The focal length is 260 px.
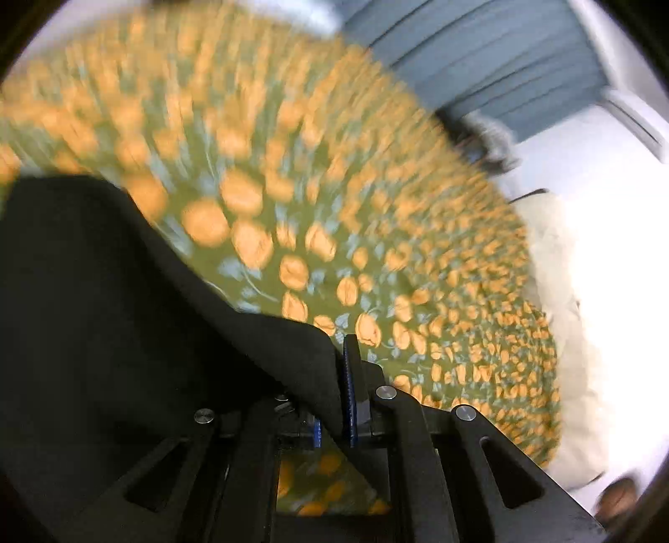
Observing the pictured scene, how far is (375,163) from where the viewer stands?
1.713ft

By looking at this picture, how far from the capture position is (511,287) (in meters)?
0.831

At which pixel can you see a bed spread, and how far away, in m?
(335, 188), 0.390 m

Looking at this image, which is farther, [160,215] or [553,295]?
[553,295]

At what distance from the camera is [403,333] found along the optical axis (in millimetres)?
388

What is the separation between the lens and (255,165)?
0.294 m

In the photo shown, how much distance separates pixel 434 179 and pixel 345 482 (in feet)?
2.809

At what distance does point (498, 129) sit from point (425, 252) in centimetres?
176.5

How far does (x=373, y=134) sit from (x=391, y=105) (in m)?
0.409

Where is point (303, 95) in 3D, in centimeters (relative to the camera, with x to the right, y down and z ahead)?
(-5.7, -37.1, 43.1)

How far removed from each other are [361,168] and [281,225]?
264 millimetres

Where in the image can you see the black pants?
[125, 313]

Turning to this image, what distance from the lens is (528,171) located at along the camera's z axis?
4.990 ft

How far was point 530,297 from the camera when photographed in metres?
0.892

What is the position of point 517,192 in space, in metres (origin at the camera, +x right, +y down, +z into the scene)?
(1.447, -0.659, 1.543)

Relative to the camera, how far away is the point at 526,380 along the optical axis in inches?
25.17

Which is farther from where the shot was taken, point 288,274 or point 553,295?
point 553,295

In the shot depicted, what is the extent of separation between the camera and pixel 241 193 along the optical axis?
26.4 cm

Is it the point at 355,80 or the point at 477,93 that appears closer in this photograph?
the point at 355,80
